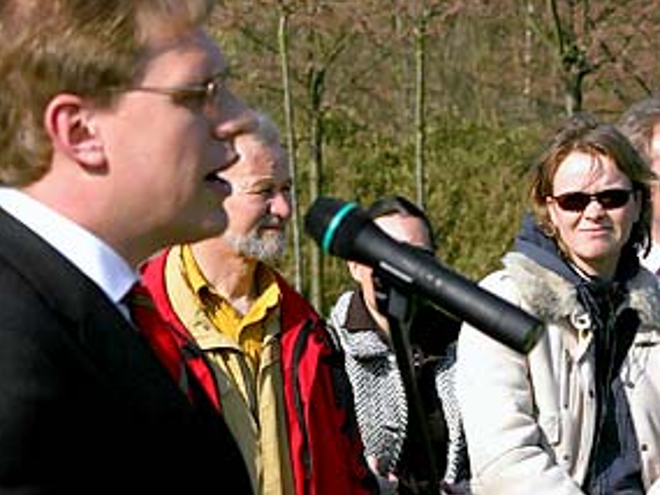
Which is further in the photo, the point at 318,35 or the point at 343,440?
the point at 318,35

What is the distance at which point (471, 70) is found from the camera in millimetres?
27248

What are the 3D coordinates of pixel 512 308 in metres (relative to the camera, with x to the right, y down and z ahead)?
(0.29, 0.10, 3.19)

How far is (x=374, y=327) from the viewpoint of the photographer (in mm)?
6472

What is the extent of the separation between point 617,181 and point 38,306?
3.12m

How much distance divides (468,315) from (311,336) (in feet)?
7.22

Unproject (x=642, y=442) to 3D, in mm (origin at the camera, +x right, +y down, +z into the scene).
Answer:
(848, 532, 5472)

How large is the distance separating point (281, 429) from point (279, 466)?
10 centimetres

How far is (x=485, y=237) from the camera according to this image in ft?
81.1

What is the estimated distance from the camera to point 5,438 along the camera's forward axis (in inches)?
101

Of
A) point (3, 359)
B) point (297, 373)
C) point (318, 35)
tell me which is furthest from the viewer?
point (318, 35)

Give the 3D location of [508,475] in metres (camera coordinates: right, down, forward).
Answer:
(0.47, 0.60, 5.28)

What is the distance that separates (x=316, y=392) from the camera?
208 inches

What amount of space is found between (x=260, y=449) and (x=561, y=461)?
830mm

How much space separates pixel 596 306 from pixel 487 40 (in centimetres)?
2151

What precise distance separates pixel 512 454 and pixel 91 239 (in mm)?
2633

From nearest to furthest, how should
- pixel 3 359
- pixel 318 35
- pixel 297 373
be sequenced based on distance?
pixel 3 359, pixel 297 373, pixel 318 35

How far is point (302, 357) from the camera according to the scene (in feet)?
17.4

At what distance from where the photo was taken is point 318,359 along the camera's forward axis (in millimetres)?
5327

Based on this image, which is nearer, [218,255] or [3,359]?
[3,359]

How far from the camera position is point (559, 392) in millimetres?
5399

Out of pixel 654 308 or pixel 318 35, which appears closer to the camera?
pixel 654 308

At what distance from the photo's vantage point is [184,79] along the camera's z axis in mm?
2883
